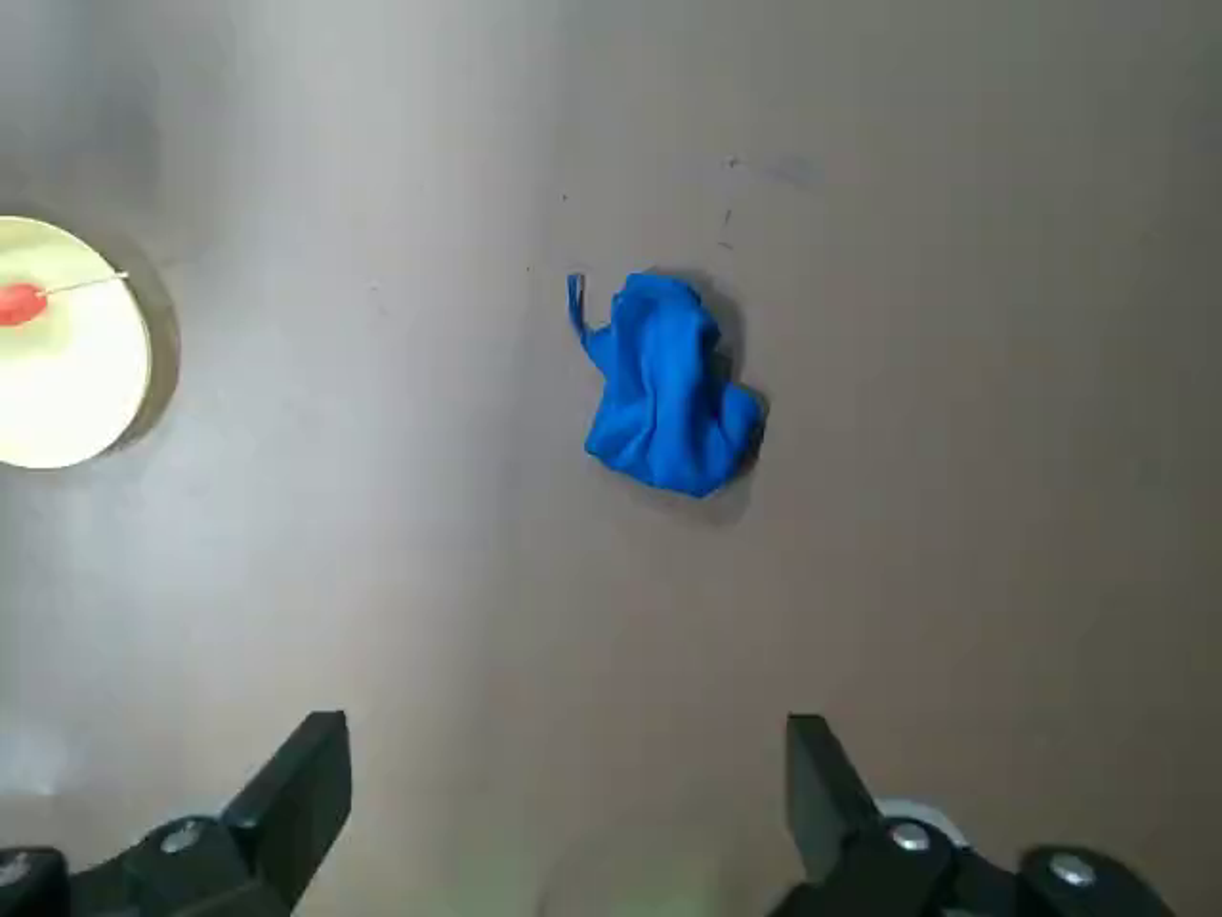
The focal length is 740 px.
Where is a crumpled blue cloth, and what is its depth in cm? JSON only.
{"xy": [669, 392], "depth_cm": 51.2}
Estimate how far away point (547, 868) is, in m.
0.625
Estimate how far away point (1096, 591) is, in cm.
56.9
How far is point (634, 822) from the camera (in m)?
0.615
